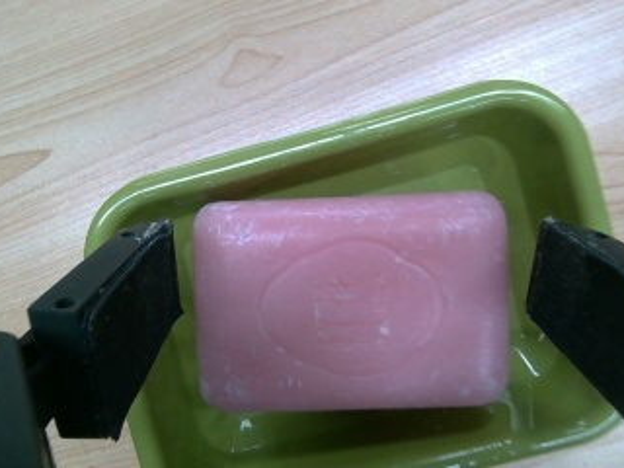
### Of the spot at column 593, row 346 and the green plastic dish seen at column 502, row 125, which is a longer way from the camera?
the green plastic dish seen at column 502, row 125

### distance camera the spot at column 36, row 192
14.4 cm

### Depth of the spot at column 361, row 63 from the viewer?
13.9 cm

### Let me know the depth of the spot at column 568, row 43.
13.6 cm

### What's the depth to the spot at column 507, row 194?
12.5 cm

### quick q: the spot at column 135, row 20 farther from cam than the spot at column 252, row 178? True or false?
true

